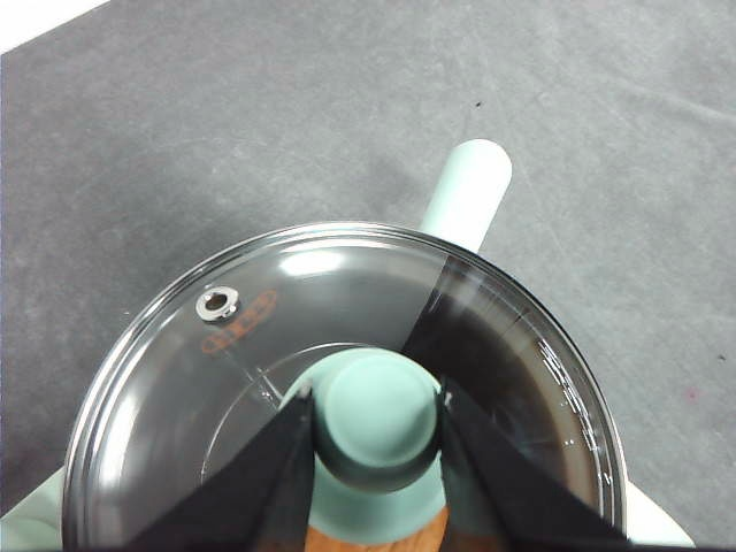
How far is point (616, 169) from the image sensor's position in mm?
399

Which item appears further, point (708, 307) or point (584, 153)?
point (584, 153)

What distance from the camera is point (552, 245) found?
1.198 ft

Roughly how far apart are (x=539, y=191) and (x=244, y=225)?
0.213m

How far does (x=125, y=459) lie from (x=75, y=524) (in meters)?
0.020

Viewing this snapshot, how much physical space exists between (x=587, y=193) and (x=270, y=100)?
24.7 cm

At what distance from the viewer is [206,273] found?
18.2cm

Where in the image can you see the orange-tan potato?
(423, 537)

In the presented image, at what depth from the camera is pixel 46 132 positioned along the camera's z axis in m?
0.368

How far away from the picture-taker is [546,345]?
0.172 m

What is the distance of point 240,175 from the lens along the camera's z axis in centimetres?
36.7

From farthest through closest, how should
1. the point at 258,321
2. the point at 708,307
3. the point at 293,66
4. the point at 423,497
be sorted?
the point at 293,66, the point at 708,307, the point at 258,321, the point at 423,497

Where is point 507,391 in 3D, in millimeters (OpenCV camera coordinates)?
(43, 38, 171)

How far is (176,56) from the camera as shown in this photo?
410 millimetres

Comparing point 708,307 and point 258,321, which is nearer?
point 258,321

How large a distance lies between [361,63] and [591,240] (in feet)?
0.746

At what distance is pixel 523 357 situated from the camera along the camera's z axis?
0.565 ft

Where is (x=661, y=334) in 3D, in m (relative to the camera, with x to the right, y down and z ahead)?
(0.186, 0.038, 0.342)
